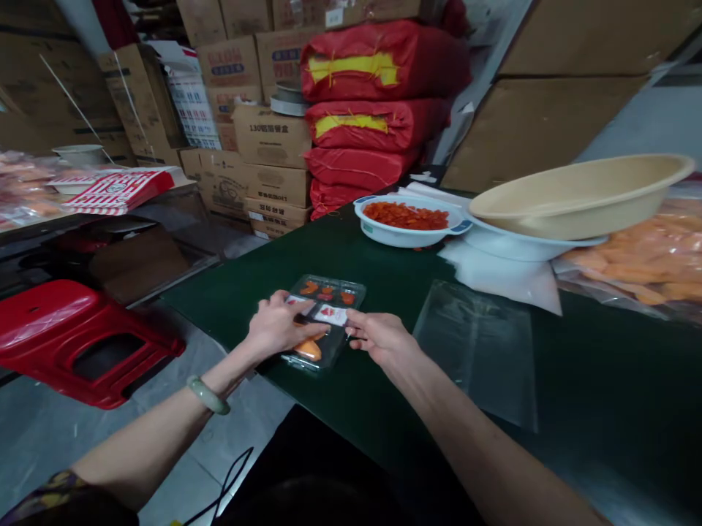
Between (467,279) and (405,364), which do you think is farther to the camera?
(467,279)

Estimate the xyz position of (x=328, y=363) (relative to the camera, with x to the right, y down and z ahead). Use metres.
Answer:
(-0.033, 0.185, 0.318)

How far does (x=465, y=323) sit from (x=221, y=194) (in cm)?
188.0

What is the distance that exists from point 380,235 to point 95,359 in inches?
55.48

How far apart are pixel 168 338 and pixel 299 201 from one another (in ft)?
3.868

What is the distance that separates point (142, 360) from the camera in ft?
2.374

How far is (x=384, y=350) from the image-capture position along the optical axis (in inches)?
10.52

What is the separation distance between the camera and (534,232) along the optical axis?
54.0 centimetres

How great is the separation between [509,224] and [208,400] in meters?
0.648

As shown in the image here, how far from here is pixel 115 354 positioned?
0.885 metres

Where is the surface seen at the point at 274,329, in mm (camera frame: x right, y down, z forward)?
(-96, 111, 271)

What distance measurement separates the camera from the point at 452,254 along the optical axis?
0.600 m

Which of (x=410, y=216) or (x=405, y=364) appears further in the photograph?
(x=410, y=216)

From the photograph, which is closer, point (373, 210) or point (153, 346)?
point (373, 210)

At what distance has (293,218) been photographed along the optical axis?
1458 millimetres

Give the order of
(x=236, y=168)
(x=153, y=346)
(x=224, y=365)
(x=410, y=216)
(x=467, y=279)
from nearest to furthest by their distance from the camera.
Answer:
1. (x=224, y=365)
2. (x=467, y=279)
3. (x=410, y=216)
4. (x=153, y=346)
5. (x=236, y=168)

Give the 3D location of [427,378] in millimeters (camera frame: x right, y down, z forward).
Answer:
(71, 150, 244)

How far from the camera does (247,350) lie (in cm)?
24.4

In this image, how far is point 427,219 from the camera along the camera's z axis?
66.5cm

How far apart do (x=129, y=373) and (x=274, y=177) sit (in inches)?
56.64

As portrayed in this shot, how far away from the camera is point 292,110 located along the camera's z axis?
1.005m

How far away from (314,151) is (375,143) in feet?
0.985

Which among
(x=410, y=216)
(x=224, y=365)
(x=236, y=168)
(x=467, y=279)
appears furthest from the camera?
(x=236, y=168)
